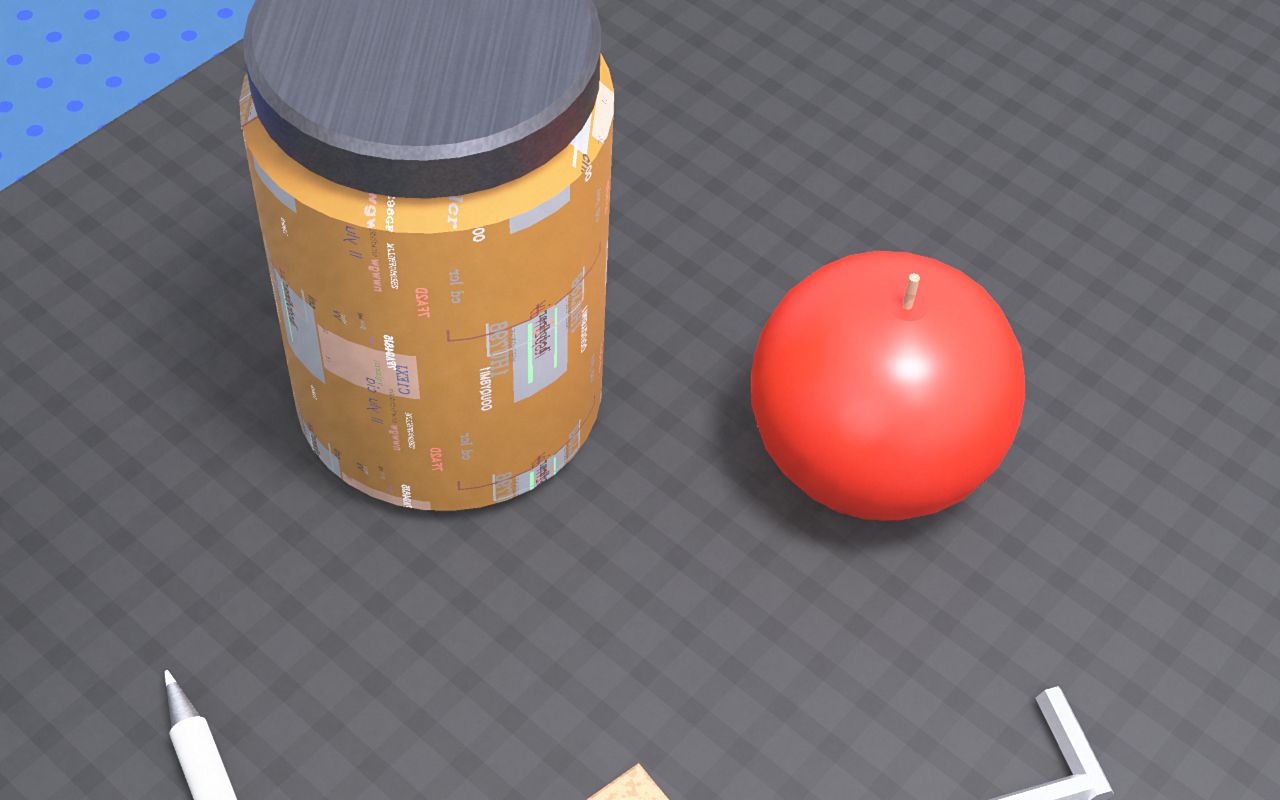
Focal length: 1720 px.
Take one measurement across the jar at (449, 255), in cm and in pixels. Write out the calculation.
Actual size ~ 7.8 cm
Endpoints: (266, 255), (606, 255)
Apparent size = 606 - 266 = 340 px
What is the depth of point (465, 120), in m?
0.350
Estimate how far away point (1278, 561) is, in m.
0.450
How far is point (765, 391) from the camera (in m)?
0.427
